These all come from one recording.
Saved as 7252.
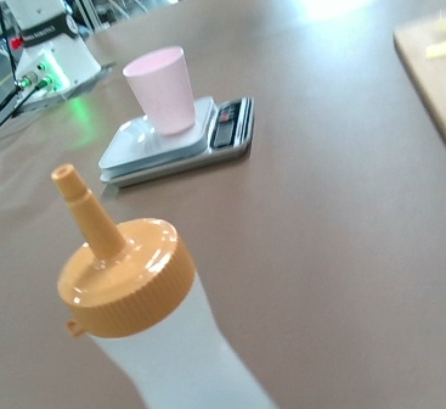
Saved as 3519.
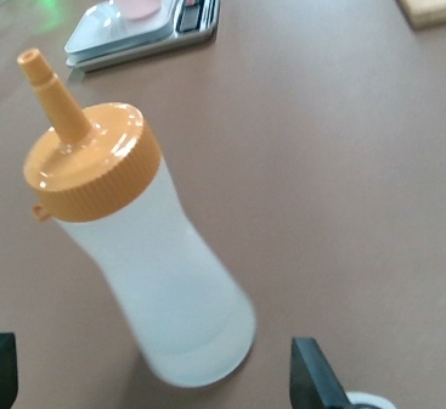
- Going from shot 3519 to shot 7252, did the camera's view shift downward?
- No.
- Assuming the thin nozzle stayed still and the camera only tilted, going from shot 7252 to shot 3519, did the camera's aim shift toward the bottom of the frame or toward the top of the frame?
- Toward the bottom of the frame.
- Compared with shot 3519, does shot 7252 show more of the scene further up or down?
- Up.
